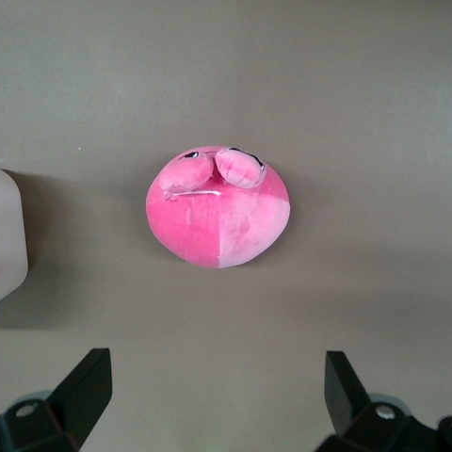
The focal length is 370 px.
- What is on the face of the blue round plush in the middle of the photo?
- The round plush in the middle is pink, not blue.
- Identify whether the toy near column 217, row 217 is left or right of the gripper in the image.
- Left
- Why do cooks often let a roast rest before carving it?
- Resting helps the meat hold on to its juices when it is cut.
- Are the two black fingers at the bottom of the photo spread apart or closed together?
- Spread apart
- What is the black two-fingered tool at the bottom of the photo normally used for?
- It is normally used for gripping and picking up objects.
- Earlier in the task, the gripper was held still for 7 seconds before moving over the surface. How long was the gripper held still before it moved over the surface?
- It was held still for 7 seconds.
